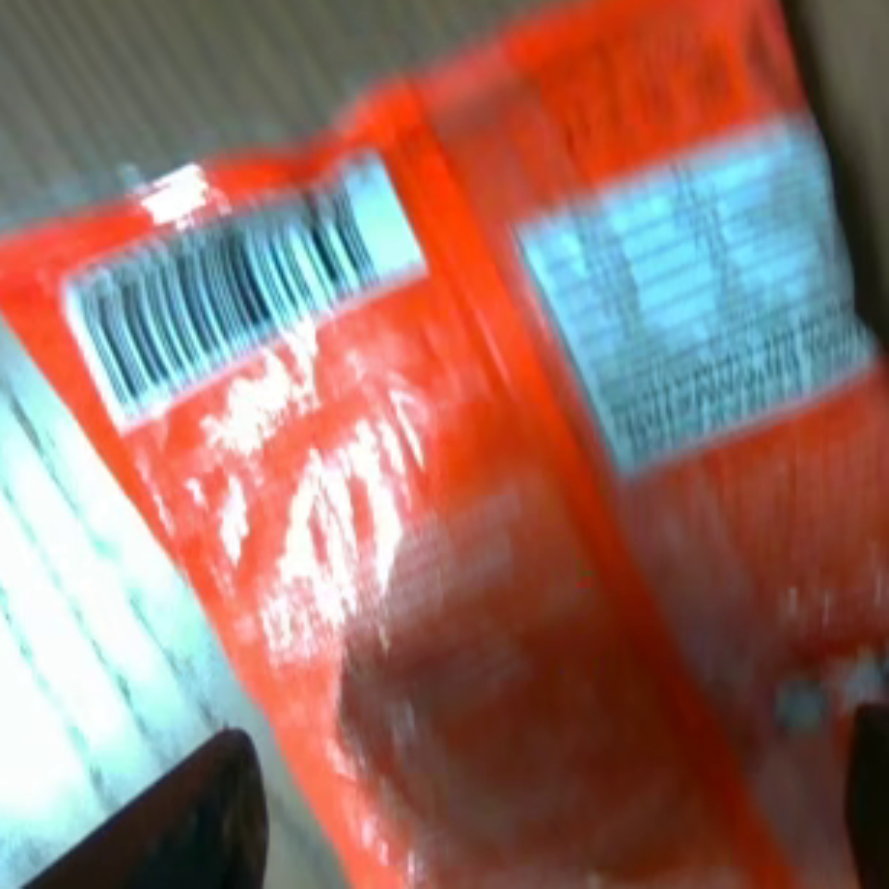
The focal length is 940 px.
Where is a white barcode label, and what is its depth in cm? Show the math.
Pixel: (183, 302)
Edges: (88, 357), (404, 213)
Apparent size = sqrt((404 - 88)^2 + (357 - 213)^2) = 347 px
Real size ≈ 4.0 cm
Depth = focal length * real size / apparent size = 940 * 4.0 / 347 = 10.8 cm
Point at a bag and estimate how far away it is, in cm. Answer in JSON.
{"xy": [456, 348], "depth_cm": 10.8}
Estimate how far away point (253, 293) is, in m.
0.107
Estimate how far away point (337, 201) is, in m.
0.107
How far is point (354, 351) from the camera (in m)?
0.108
